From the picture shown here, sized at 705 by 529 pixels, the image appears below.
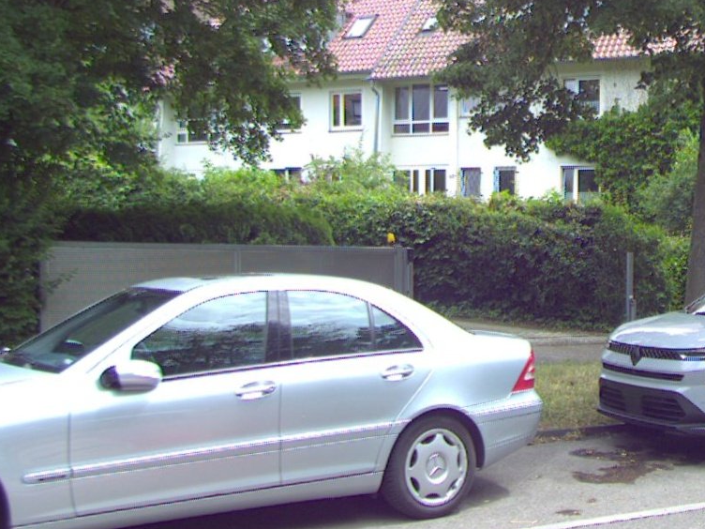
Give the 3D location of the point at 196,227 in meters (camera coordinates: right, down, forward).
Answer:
(-2.00, -0.47, 12.57)

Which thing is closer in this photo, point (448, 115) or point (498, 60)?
point (498, 60)

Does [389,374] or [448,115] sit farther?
[448,115]

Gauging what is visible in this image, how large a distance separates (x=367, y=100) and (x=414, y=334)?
90.5 ft

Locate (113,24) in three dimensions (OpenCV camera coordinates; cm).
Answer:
(-269, -265, 1113)

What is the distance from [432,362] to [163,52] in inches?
329

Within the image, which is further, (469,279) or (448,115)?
(448,115)

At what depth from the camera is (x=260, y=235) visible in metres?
12.8

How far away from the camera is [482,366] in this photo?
5.87 meters

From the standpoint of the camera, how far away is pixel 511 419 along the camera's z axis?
5.95 meters

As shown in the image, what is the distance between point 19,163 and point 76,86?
4.13 ft

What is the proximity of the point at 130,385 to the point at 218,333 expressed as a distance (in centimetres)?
163

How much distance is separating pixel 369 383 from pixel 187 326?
1.54 metres

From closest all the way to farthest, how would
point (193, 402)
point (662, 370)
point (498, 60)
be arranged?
point (193, 402), point (662, 370), point (498, 60)

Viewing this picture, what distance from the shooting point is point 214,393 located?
16.1 ft

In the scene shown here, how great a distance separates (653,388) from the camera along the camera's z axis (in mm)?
7145

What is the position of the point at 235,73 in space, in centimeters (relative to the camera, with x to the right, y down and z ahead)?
(-130, -211, 1089)

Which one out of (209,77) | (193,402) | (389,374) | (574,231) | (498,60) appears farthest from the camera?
(574,231)

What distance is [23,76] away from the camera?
9664 millimetres

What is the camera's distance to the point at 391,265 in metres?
13.2

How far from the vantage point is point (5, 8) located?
32.9ft

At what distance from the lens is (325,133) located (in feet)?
110

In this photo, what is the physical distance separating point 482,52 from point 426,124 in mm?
21850
